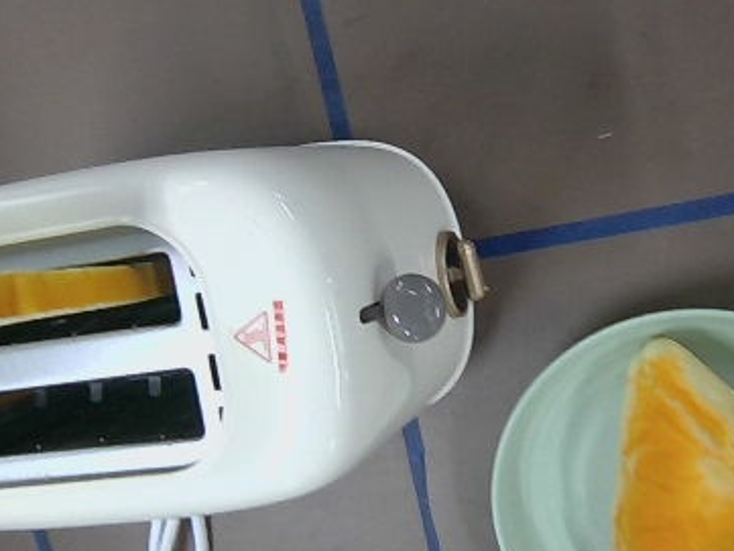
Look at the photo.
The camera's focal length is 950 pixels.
Operator: How much distance separates the camera from the surface at (17, 499)? (in cm) Format: JSON
Robot: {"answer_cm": 36.7}
Operator: Compute the depth of the surface at (135, 23) in camera coordinates. (in cm) Format: JSON
Robot: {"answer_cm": 49.6}
Operator: The surface at (149, 17) is further than the surface at (718, 13) by how much? (in cm) Format: JSON
Robot: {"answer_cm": 8.9}
Operator: Tell me the distance from the camera to the surface at (348, 76). (in cm) Format: JSON
Robot: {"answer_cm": 46.6}
